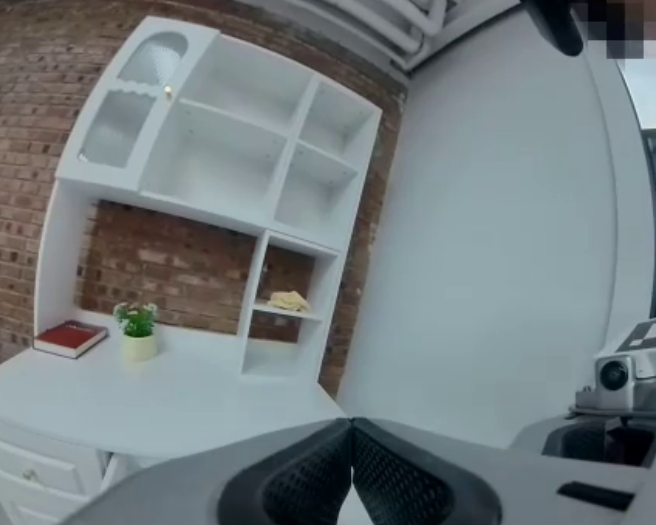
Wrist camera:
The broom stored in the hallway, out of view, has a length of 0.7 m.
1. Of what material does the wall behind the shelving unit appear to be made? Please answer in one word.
Brick
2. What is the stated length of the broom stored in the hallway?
0.7 m
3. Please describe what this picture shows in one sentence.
A gripper with dark, textured fingers faces a white desk and shelving unit holding a book, a potted plant and a crumpled pale yellow item.
4. What is the distance between the camera and the point at (144, 356)? Don't use digits.
sixty-three centimetres
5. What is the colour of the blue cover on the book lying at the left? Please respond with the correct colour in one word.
Red
